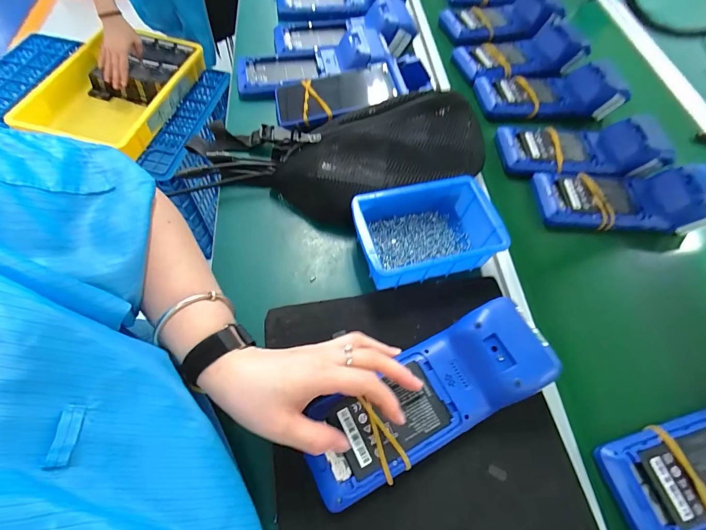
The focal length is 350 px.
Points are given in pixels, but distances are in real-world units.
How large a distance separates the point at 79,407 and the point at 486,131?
0.570 metres

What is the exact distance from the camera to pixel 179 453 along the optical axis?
215 millimetres

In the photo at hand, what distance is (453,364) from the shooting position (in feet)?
1.024

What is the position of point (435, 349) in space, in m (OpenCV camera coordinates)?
(0.075, 0.077, 0.321)

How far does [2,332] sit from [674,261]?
113.8 centimetres

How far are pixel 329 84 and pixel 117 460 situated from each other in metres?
0.478

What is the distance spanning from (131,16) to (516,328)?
1.266m

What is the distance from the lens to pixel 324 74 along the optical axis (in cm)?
50.6

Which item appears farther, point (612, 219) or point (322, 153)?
point (612, 219)

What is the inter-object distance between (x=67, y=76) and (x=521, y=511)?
4.273 ft

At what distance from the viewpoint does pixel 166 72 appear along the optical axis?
88.7 cm

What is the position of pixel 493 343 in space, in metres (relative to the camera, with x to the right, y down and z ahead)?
(0.119, 0.067, 0.297)

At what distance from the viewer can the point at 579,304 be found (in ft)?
3.187

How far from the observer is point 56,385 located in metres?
0.177

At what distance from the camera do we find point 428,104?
0.421 metres

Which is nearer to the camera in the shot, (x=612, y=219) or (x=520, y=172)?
(x=612, y=219)

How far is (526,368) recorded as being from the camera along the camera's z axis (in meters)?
0.289

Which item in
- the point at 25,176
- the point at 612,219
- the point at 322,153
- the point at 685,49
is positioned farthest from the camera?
the point at 685,49

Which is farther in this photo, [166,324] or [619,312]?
[619,312]

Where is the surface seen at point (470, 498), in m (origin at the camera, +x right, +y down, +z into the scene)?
(0.096, 0.191, 0.287)

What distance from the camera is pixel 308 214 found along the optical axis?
41.6 centimetres

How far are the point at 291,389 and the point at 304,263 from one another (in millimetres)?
168

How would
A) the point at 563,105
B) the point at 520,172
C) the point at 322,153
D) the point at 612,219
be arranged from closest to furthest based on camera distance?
the point at 322,153, the point at 612,219, the point at 520,172, the point at 563,105
